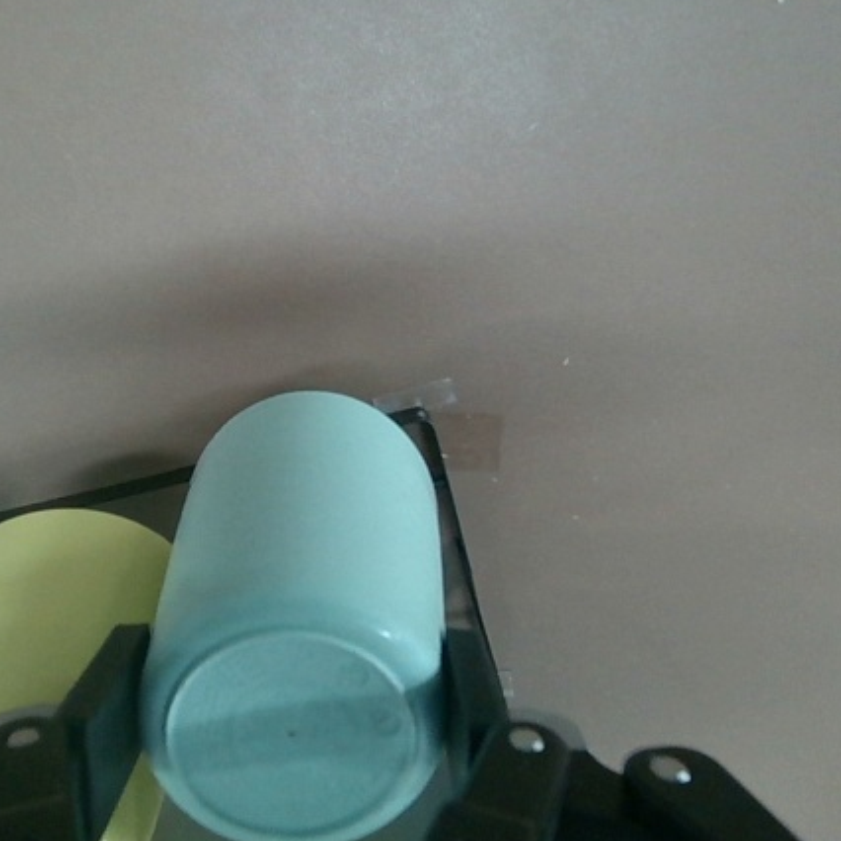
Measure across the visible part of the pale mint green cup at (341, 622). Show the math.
True span ≈ 5.4 cm
Edges: (155, 619), (444, 624)
Span in pixels = √((444 − 155)² + (624 − 619)²) = 289 px
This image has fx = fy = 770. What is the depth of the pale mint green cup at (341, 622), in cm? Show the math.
Distance = focal length × true span ÷ span in pixels = 770 × 5.4 ÷ 289 = 14.4 cm
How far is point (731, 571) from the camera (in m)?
0.307
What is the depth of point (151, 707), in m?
0.134
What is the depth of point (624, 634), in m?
0.314
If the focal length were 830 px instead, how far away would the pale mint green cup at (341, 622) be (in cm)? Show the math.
Distance = focal length × true span ÷ span in pixels = 830 × 5.4 ÷ 289 = 15.5 cm
